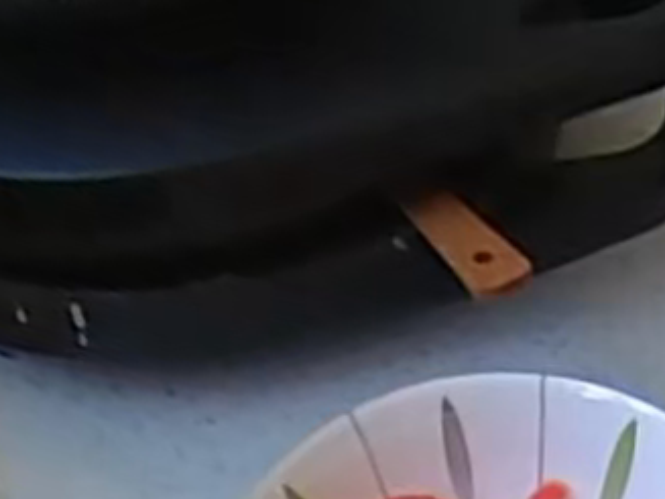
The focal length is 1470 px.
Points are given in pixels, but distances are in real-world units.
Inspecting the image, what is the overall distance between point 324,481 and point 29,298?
0.137 meters

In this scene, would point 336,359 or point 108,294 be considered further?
point 336,359

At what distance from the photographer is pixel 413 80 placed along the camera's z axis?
0.538m

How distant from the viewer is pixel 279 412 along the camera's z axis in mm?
595

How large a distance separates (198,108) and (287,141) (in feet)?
0.111

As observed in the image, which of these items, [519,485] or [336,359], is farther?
[336,359]

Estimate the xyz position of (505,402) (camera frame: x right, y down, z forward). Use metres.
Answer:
(0.062, 0.054, 0.520)

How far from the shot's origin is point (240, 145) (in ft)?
1.740

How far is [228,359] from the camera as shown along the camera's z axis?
590 mm

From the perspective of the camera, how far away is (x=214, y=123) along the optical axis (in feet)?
1.747

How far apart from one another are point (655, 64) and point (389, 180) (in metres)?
0.106

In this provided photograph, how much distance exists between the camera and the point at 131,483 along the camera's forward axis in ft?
1.905

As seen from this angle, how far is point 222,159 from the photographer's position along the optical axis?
1.729ft

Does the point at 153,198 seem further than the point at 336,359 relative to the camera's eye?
No

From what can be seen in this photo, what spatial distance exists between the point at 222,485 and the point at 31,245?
0.383ft

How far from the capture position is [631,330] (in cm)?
61.1

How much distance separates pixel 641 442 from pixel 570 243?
3.95 inches

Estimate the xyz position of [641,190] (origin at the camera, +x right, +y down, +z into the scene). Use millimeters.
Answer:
(122, -23, 580)

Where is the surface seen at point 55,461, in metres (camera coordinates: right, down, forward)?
(-0.111, 0.085, 0.592)

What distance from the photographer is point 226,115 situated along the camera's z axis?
0.532m

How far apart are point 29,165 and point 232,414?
13.5 centimetres
